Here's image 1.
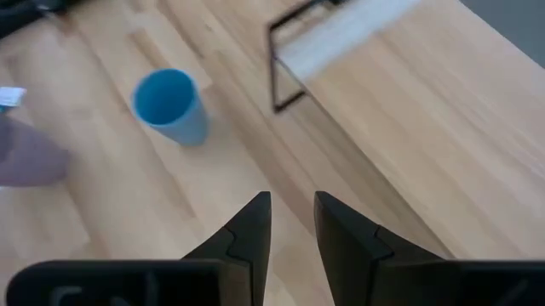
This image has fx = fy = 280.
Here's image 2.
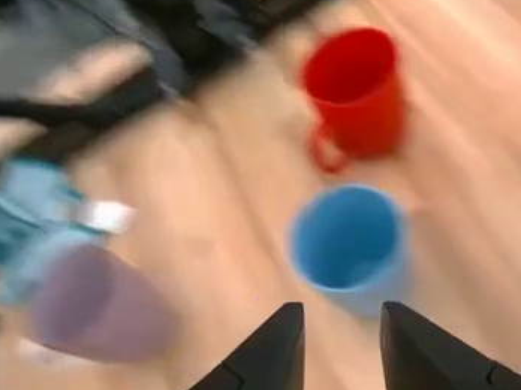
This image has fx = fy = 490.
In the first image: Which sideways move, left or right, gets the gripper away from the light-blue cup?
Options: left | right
right

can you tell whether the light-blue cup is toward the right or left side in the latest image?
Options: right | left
right

